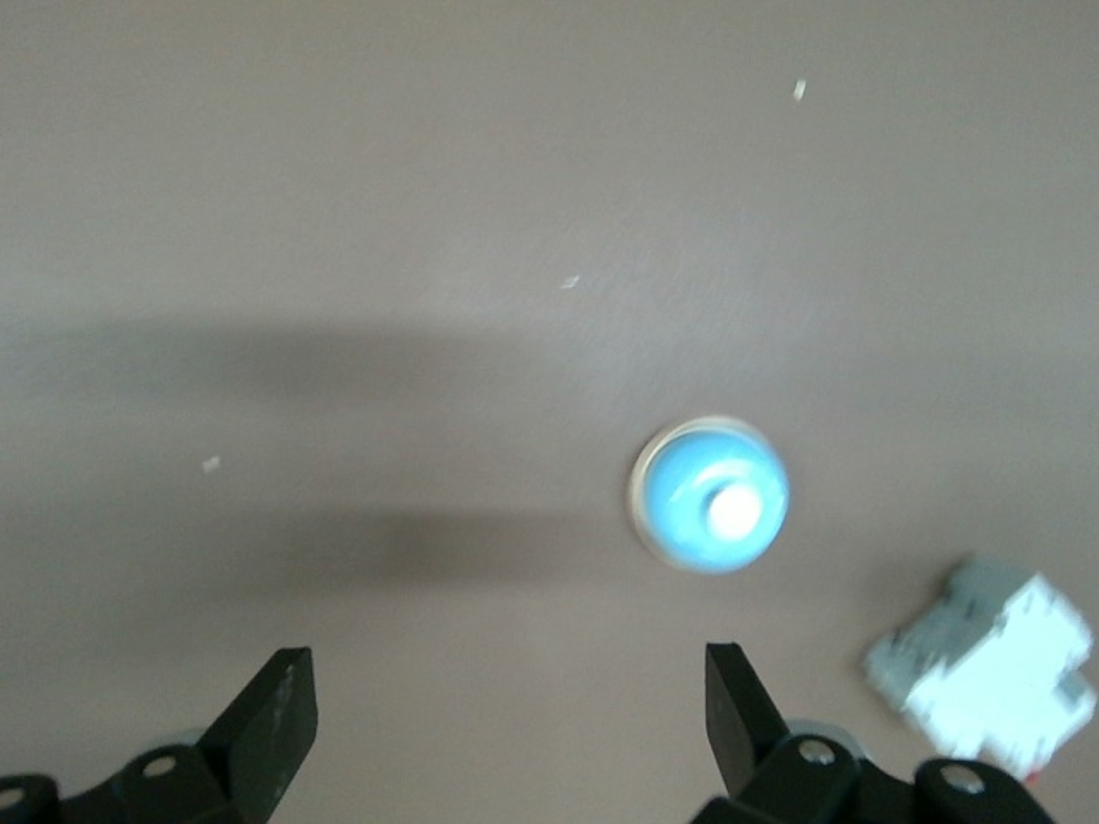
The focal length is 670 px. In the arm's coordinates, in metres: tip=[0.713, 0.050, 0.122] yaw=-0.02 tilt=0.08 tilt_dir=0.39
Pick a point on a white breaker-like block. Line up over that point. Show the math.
White breaker-like block: pixel (983, 668)
Spot straight below the gripper: (504, 528)
Error right in the image: about 0.200 m
Error up in the image: about -0.060 m
Image right, in the arm's axes = (cos(yaw), sin(yaw)) = (cos(-0.02), sin(-0.02)) = (1.000, -0.020)
Image up, in the arm's axes = (-sin(yaw), cos(yaw)) = (0.020, 1.000)
Move = error right * image right + error up * image up = 0.200 * (1.000, -0.020) + (-0.060) * (0.020, 1.000) = (0.199, -0.064) m
Goal = tip + move = (0.713, 0.050) + (0.199, -0.064) = (0.912, -0.014) m
Length of the move = sqrt(0.199^2 + (-0.064)^2) = 0.209 m
Already lined up (within 0.02 m)? 0.209 >= 0.02, so no
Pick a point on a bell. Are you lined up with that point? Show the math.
Bell: pixel (711, 498)
Spot straight below the gripper: (504, 528)
Error right in the image: about 0.080 m
Error up in the image: about 0.019 m
Image right, in the arm's axes = (cos(yaw), sin(yaw)) = (cos(-0.02), sin(-0.02)) = (1.000, -0.020)
Image up, in the arm's axes = (-sin(yaw), cos(yaw)) = (0.020, 1.000)
Move = error right * image right + error up * image up = 0.080 * (1.000, -0.020) + 0.019 * (0.020, 1.000) = (0.080, 0.017) m
Goal = tip + move = (0.713, 0.050) + (0.080, 0.017) = (0.793, 0.067) m
Length of the move = sqrt(0.080^2 + 0.017^2) = 0.082 m
Lined up (within 0.02 m)? 0.082 >= 0.02, so no
